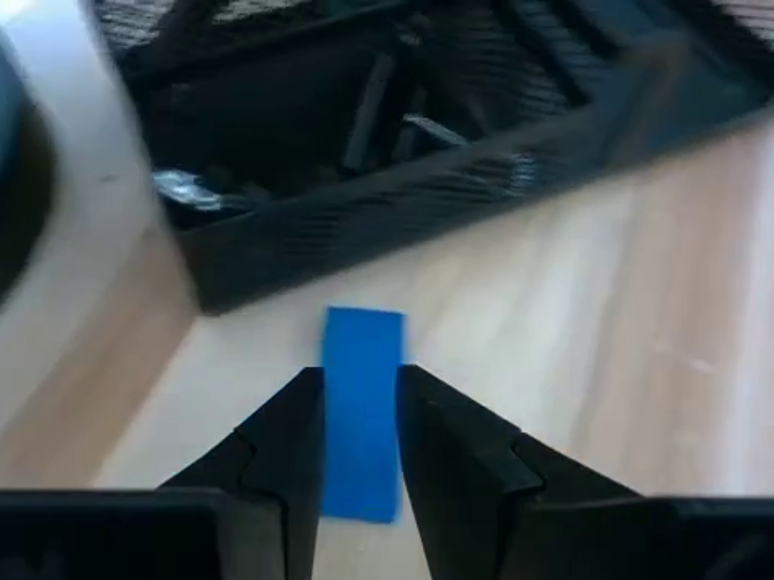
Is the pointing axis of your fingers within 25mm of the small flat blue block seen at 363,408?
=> yes
